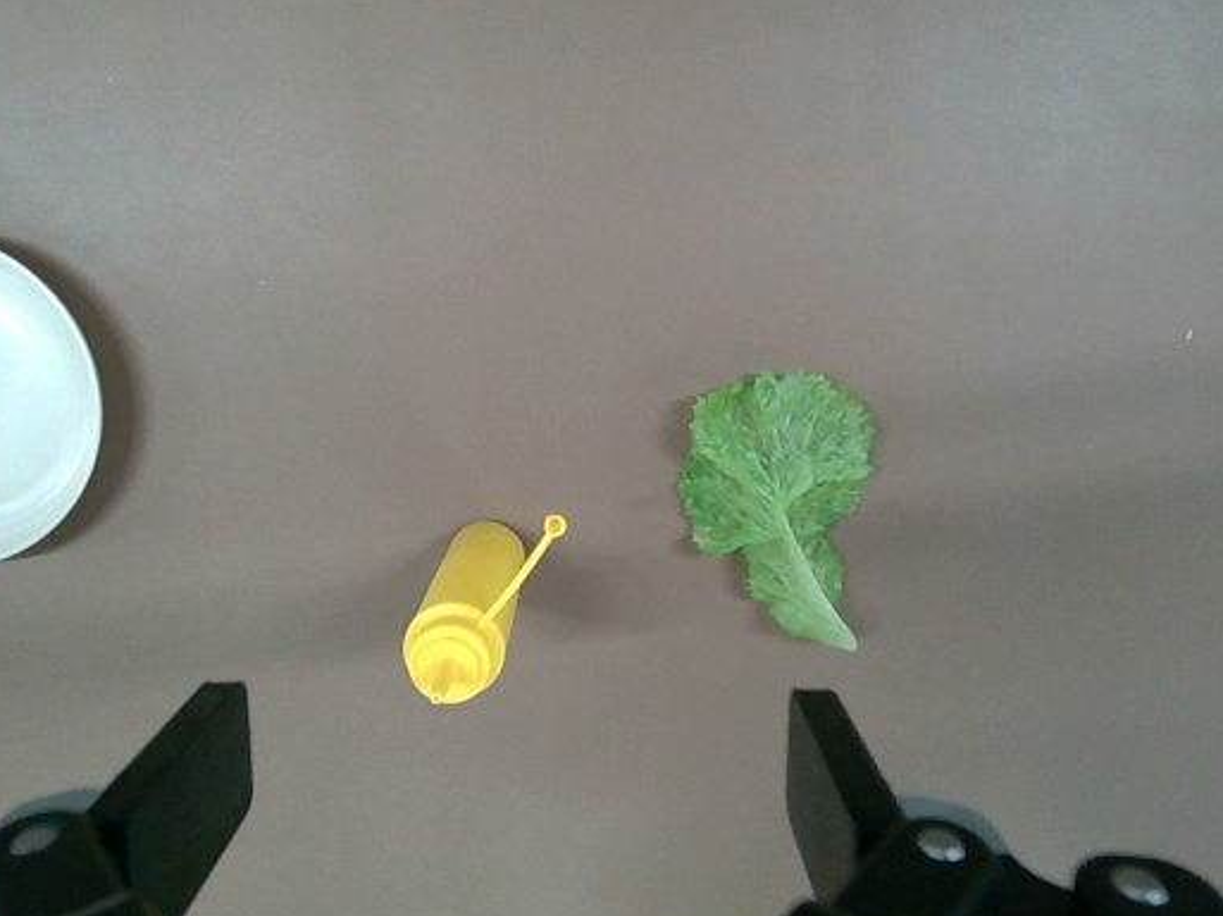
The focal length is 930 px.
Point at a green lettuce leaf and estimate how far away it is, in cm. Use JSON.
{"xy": [780, 461], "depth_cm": 54.1}
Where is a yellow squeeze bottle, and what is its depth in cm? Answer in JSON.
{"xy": [463, 623], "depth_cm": 42.3}
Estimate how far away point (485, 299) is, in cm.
54.4
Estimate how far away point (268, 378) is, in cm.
55.0
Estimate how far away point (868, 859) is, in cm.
10.4
